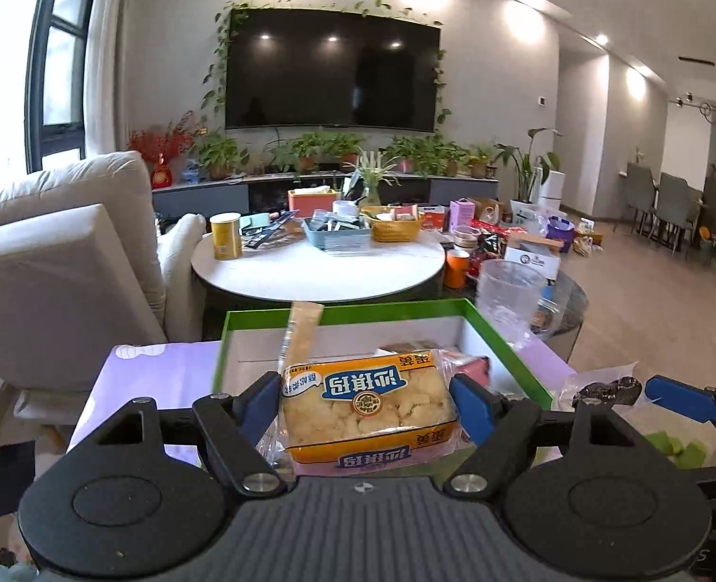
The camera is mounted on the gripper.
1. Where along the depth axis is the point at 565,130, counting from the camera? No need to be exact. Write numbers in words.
Three hundred twenty-six centimetres.
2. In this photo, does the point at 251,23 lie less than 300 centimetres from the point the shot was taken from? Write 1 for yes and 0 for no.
1
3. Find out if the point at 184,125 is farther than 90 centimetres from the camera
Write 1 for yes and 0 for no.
1
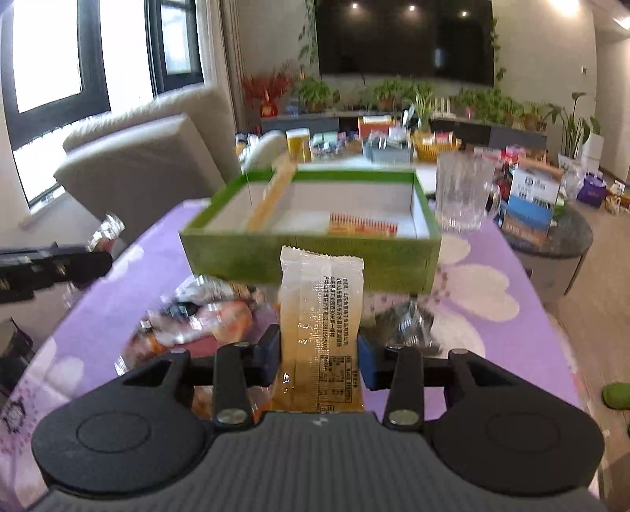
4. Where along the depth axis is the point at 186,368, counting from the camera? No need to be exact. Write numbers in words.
Eight centimetres.
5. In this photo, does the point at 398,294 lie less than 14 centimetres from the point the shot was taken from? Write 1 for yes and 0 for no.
0
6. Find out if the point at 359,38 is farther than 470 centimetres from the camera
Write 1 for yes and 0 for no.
0
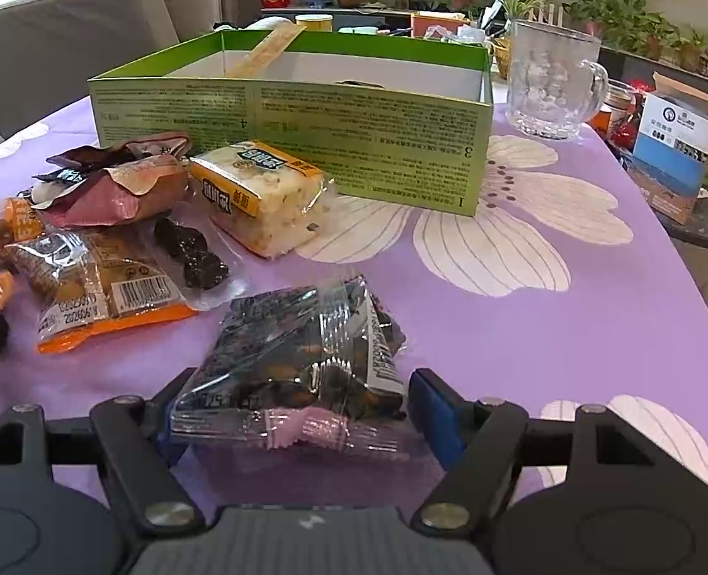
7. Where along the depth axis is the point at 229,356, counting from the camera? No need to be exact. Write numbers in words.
Twelve centimetres.
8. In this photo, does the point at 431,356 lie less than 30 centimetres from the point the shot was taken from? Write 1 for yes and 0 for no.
1
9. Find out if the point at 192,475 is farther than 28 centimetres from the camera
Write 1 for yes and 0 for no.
0
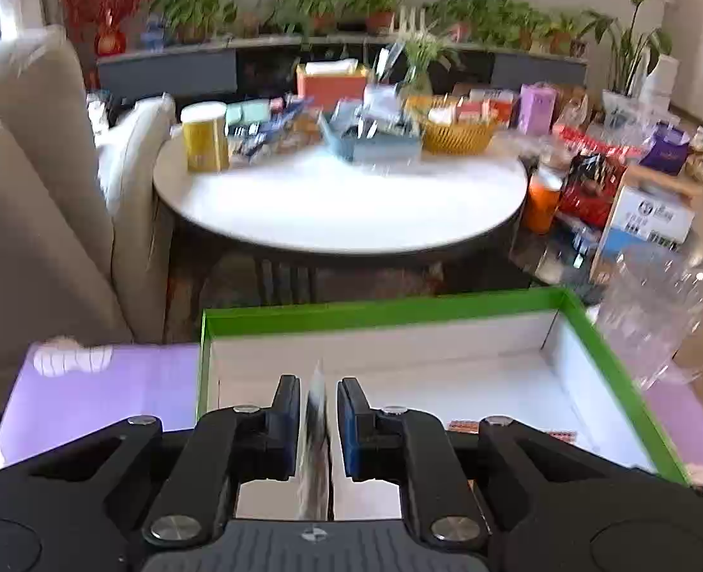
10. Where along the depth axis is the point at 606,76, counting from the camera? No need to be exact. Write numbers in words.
Two hundred fifty-three centimetres.
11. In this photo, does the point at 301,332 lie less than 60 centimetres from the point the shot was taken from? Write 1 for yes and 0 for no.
1
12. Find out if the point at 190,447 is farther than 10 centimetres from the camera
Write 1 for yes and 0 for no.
0
